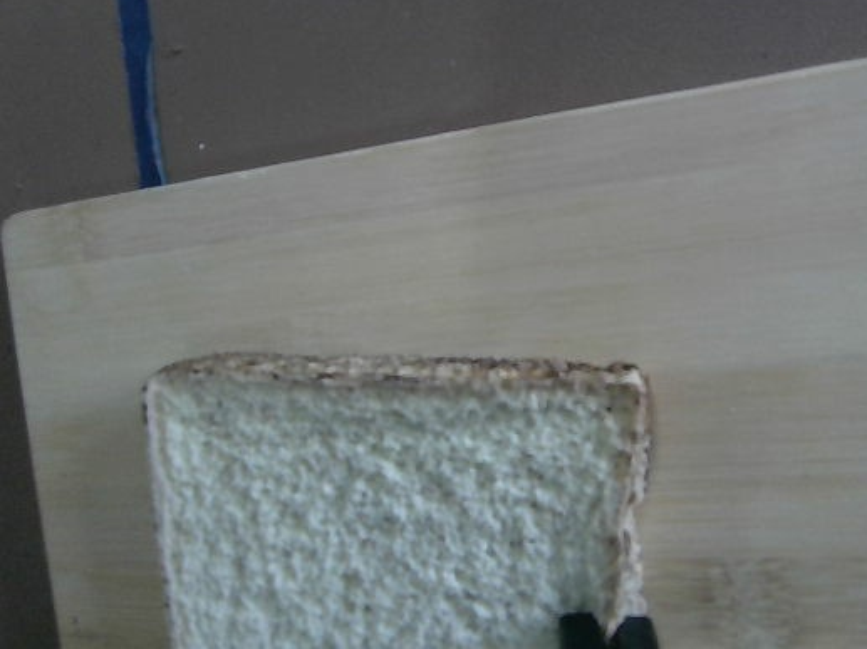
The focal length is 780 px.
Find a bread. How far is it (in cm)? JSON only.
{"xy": [381, 502], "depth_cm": 16.0}
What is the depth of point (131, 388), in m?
0.192
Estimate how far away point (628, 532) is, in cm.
15.1
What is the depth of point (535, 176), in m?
0.164
